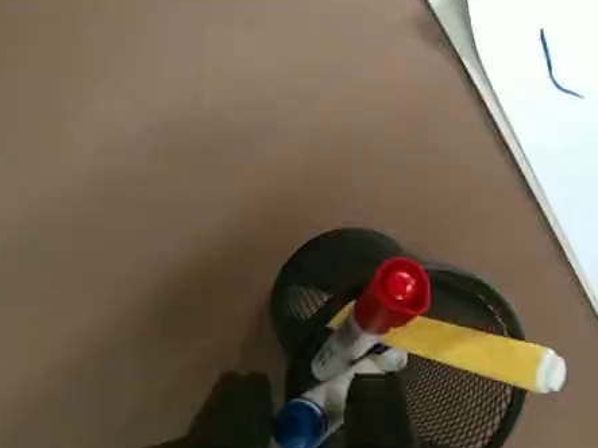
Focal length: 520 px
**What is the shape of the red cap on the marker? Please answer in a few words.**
A rounded cylinder

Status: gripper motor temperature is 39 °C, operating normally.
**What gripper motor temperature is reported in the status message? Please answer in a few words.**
39 °C

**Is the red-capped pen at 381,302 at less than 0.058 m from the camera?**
no

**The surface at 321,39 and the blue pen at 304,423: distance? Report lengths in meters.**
I'd say 0.175 m.

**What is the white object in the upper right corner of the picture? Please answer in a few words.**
A sheet of paper

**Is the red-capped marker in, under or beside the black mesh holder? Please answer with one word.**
In

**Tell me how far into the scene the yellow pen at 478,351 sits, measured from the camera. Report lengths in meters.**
Around 0.178 m.

